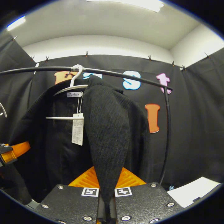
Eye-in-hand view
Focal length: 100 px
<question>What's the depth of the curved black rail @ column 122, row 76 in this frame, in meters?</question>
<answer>0.364 m</answer>
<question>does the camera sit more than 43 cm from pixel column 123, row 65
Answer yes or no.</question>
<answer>yes</answer>
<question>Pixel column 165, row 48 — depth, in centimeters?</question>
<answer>216.6 cm</answer>
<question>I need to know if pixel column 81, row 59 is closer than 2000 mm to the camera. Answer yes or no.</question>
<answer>yes</answer>
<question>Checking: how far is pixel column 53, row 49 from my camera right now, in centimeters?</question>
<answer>138.4 cm</answer>
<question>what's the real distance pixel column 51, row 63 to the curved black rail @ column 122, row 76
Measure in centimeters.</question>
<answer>121.2 cm</answer>
